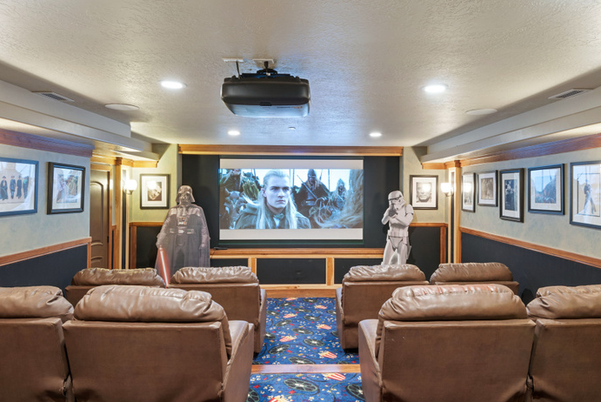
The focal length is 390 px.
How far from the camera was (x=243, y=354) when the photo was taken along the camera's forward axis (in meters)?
2.69

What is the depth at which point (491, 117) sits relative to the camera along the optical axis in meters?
4.04

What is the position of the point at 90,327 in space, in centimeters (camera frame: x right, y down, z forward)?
(-112, 68, 220)

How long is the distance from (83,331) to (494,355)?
2.25 metres

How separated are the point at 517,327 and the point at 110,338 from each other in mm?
2213

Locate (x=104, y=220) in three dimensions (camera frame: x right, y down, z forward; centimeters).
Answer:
(-317, 31, 662)

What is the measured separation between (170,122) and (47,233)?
73.1 inches

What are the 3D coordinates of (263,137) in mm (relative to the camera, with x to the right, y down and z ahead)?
(-528, -956, 5882)

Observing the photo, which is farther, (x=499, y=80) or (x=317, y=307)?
(x=317, y=307)

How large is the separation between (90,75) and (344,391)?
2.96 m

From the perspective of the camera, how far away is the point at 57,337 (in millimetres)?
2236

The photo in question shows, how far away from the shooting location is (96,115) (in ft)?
14.0

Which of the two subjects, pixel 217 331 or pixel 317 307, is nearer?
pixel 217 331

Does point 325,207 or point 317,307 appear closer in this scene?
point 317,307

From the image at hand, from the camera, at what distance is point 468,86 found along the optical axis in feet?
9.26

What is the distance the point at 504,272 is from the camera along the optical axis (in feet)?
12.4

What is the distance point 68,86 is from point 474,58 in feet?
9.53

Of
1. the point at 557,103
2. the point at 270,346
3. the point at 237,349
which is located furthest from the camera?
the point at 270,346

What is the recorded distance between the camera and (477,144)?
15.6ft

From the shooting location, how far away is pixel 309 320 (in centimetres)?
518

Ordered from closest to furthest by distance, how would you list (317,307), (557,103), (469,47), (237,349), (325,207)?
(469,47)
(237,349)
(557,103)
(317,307)
(325,207)

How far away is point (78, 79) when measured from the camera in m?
2.87

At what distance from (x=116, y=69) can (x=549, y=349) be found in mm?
3112
